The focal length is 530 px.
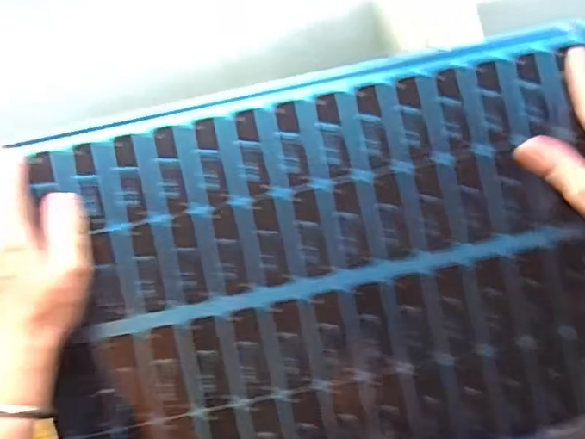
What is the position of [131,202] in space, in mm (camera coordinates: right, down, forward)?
(-118, -10, 421)

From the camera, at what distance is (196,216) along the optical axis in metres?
0.414

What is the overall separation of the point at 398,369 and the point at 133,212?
229 mm

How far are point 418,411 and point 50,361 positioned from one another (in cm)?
25.9

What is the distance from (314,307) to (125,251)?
14.6 centimetres

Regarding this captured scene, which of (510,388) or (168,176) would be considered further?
(168,176)

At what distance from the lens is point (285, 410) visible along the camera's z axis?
383mm

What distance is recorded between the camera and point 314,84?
425 millimetres

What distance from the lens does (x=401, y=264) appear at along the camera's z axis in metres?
0.389

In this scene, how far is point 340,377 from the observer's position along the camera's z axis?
1.256 ft

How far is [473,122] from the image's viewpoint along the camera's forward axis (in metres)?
0.400

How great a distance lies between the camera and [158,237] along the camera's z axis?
1.360 ft

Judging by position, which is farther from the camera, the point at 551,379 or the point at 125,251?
the point at 125,251

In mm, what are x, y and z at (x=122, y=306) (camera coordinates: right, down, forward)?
(-124, 66, 407)

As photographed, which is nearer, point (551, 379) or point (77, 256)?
point (551, 379)

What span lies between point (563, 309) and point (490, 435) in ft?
0.354

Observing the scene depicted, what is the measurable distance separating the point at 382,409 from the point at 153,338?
176 mm

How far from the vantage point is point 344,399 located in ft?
1.247

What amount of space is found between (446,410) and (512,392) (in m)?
0.050

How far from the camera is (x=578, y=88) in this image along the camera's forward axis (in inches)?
15.06

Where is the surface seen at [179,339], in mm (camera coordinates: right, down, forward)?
(-82, 90, 400)
